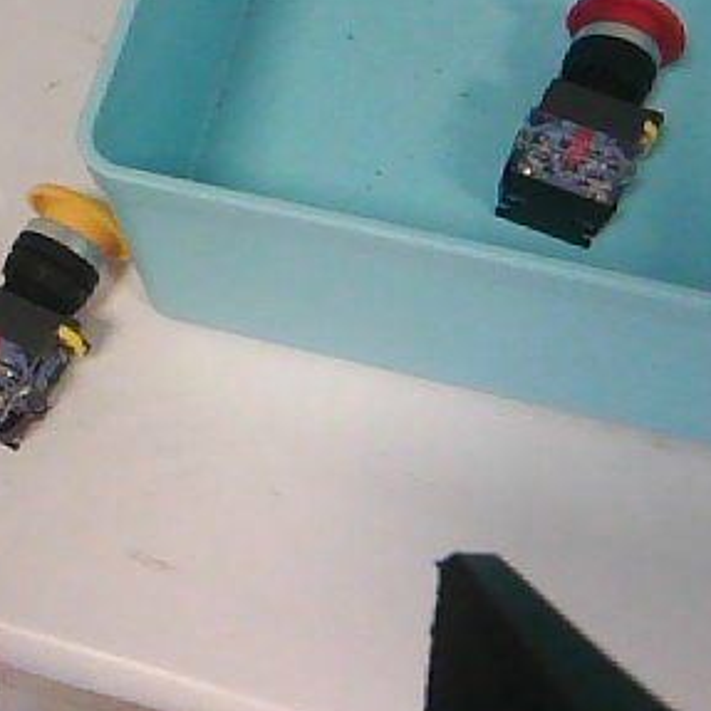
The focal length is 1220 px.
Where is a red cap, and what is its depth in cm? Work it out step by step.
Pixel: (630, 6)
Endpoints: (577, 3), (685, 38)
Size in the image = sqrt((685 - 577)^2 + (38 - 3)^2) = 114 px
Real size ≈ 3.7 cm
Distance = focal length * real size / size in the image = 1220 * 3.7 / 114 = 39.6 cm
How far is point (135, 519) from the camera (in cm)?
37.6
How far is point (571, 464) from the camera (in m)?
0.381
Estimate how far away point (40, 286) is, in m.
0.378
